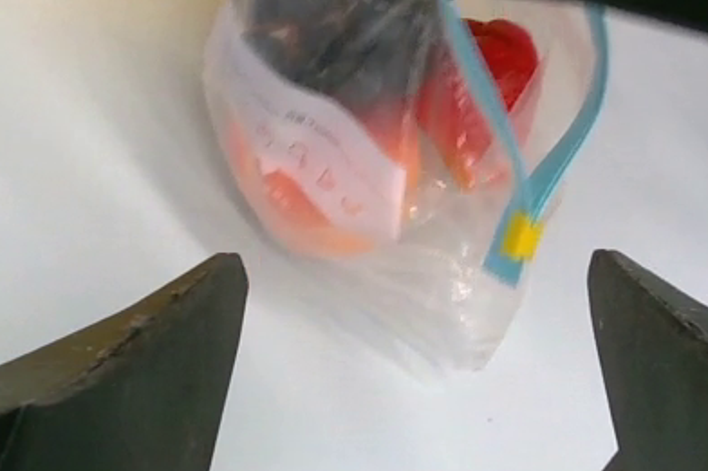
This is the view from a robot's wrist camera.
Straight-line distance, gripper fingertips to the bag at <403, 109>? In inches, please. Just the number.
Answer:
3.3
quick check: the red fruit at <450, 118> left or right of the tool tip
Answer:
right
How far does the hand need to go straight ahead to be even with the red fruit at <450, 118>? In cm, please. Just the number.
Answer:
7.6
